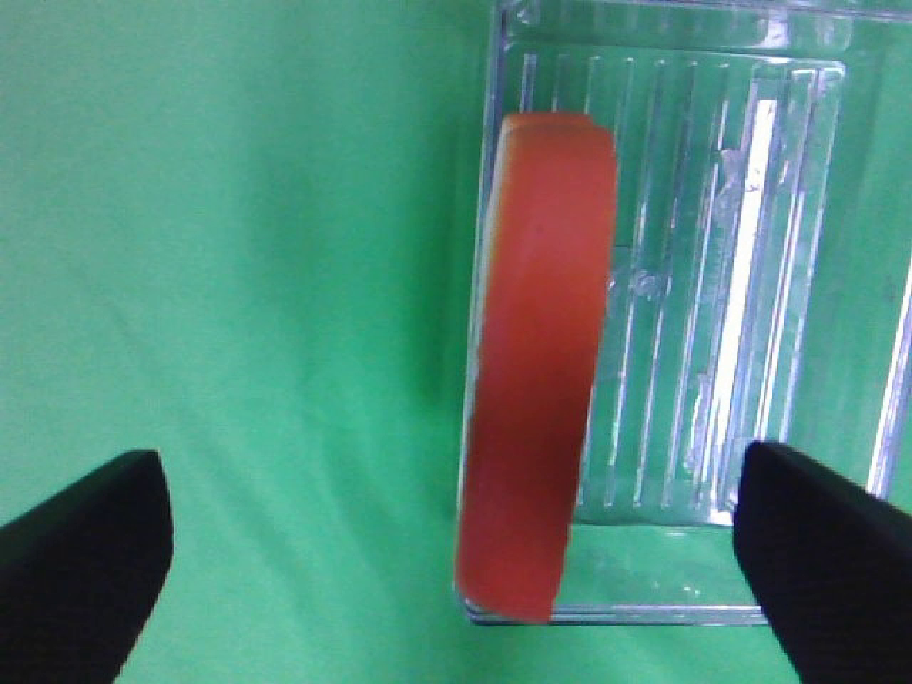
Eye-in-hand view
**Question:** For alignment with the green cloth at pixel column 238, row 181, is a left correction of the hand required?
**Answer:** yep

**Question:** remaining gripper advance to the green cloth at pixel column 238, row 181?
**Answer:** 0.133m

